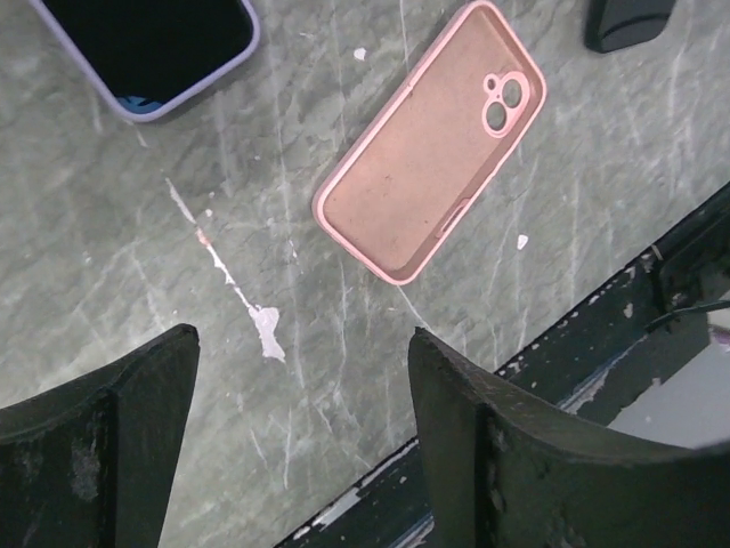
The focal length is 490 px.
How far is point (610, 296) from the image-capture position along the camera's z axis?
386 millimetres

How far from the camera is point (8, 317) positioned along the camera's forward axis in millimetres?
203

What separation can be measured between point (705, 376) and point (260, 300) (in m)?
0.42

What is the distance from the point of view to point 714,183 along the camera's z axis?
41.4 centimetres

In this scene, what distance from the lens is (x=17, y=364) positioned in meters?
0.21

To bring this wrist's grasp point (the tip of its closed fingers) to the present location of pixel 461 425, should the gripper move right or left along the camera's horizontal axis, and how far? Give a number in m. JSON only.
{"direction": "right", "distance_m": 0.037}

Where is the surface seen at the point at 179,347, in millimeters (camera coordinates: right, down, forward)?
(-48, 19, 124)

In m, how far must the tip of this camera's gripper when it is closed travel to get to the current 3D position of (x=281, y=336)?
0.12

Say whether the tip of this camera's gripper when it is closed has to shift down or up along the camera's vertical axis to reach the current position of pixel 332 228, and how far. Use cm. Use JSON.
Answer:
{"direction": "up", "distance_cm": 4.2}

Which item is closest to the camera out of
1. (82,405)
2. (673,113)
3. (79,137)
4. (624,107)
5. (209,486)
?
(82,405)

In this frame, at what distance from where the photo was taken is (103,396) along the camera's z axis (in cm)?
8.5

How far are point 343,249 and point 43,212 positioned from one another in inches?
5.79

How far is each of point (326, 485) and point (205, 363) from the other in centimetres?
11.7

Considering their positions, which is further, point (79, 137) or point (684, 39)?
point (684, 39)

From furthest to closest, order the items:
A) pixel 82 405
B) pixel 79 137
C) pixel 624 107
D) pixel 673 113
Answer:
1. pixel 673 113
2. pixel 624 107
3. pixel 79 137
4. pixel 82 405

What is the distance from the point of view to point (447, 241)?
306 millimetres

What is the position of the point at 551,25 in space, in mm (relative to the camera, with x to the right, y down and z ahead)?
(111, -149, 305)

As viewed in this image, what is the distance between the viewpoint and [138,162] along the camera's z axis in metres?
0.21

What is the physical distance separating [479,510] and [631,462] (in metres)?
0.04

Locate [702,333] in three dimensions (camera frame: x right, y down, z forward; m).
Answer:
(0.289, 0.052, 0.448)

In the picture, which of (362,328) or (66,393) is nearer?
(66,393)

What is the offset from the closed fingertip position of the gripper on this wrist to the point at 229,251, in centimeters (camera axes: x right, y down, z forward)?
(-4.9, -3.0, 9.5)

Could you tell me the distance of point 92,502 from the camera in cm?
7.8

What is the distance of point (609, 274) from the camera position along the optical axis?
38.0 cm

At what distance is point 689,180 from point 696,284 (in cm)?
8.3

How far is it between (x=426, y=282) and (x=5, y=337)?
0.22m

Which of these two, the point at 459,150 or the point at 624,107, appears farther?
the point at 624,107
